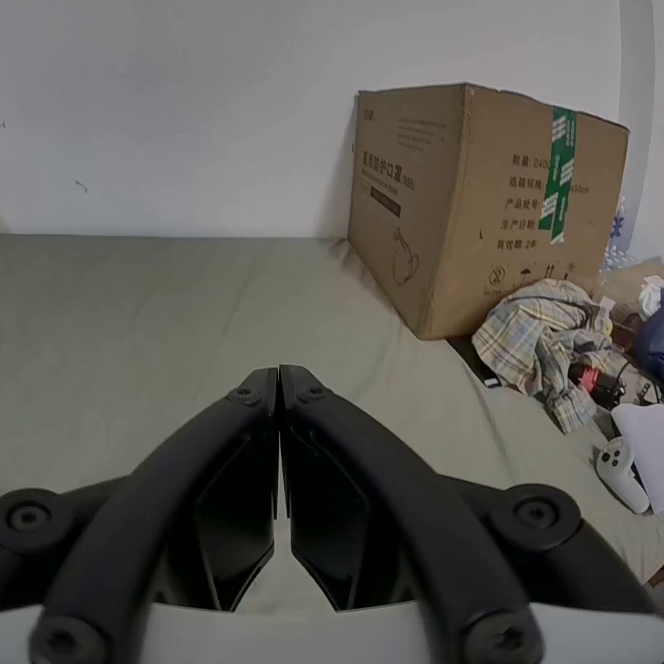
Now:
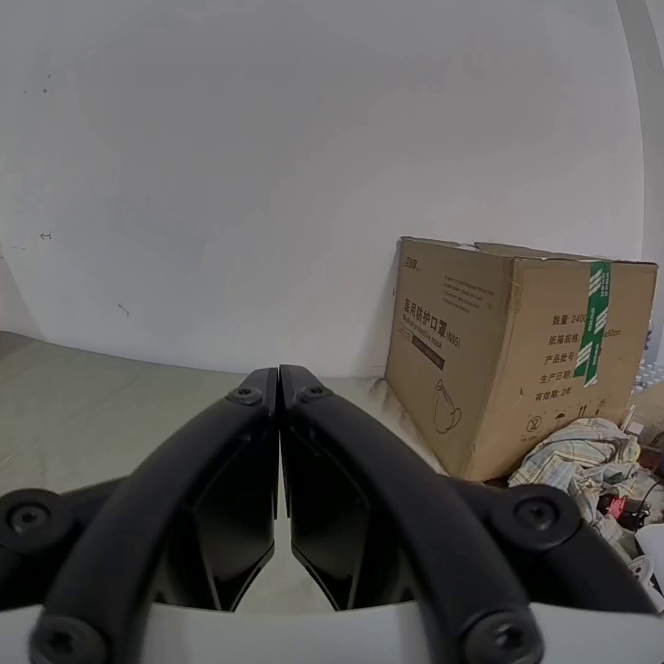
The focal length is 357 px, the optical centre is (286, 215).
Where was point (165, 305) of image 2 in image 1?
[121, 174]
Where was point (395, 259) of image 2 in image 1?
[353, 114]
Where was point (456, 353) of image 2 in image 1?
[412, 197]
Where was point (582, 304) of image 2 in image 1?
[545, 149]
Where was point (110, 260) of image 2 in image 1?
[64, 137]
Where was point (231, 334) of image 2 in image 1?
[189, 197]
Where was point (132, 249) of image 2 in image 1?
[85, 122]
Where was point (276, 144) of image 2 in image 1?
[224, 0]
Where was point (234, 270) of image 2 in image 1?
[187, 131]
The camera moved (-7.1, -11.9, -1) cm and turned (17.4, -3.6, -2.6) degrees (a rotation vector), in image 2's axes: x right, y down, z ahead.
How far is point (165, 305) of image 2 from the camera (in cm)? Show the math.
Match in image 1: (121, 174)
Lens distortion: too large to triangulate
Depth by eye ≈ 114.2 cm
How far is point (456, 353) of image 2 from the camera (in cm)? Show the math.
Match in image 1: (412, 197)
Lens distortion: too large to triangulate
Depth by eye ≈ 71.6 cm
